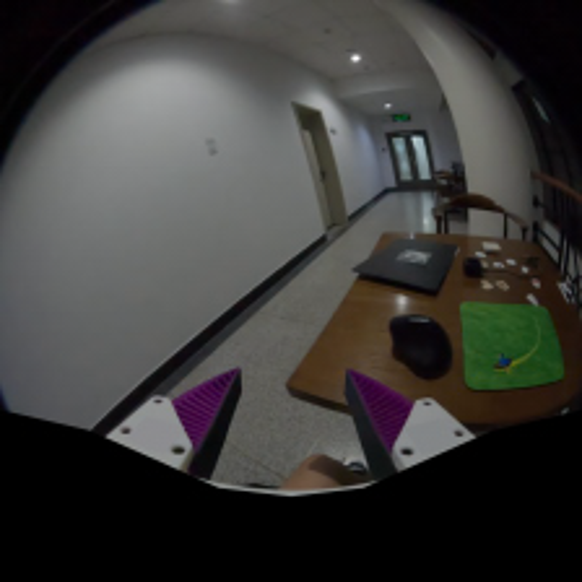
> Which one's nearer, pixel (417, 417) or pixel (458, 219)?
pixel (417, 417)
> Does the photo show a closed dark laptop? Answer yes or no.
yes
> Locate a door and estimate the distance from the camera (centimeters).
(411, 154), 487 centimetres
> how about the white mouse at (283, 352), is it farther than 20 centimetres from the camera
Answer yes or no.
can't see any white mouse
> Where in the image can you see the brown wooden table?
(354, 333)
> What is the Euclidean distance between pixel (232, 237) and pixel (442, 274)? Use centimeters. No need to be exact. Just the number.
172
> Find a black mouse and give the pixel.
(422, 341)
